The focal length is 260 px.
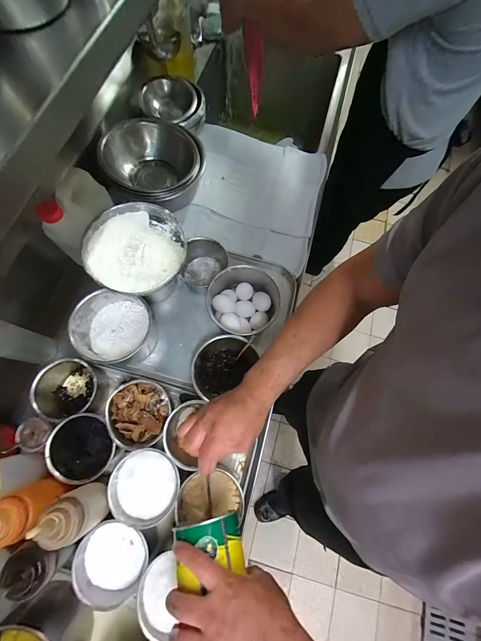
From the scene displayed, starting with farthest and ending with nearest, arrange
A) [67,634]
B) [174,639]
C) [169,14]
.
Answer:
[169,14], [67,634], [174,639]

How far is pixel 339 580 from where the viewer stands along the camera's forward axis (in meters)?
1.170

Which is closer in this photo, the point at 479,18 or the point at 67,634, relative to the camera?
the point at 67,634

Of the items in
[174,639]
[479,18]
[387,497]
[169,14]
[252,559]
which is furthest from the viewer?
[252,559]

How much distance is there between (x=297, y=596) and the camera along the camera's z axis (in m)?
1.106

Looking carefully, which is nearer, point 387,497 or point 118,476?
point 387,497

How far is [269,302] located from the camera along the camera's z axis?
0.602 meters

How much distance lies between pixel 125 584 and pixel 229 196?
2.927 ft

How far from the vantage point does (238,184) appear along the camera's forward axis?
2.490 feet

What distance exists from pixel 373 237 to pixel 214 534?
174.2 centimetres

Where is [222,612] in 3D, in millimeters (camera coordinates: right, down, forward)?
(-20, 326, 287)

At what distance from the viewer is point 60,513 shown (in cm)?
35.7

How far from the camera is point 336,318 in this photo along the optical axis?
384 mm

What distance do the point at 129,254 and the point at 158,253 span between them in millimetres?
64

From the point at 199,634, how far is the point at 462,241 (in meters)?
0.483

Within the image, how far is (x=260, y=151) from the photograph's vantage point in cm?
78.6

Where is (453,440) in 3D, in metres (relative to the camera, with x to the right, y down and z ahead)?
(0.166, 0.094, 0.200)

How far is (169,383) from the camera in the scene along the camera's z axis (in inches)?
22.55

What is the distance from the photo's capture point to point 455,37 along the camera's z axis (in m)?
0.505

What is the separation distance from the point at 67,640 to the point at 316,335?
2.087ft

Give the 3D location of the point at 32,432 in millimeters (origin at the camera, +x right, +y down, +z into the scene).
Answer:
(-385, 208, 475)

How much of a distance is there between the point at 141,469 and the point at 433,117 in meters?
1.038

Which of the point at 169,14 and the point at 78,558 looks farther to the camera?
the point at 169,14
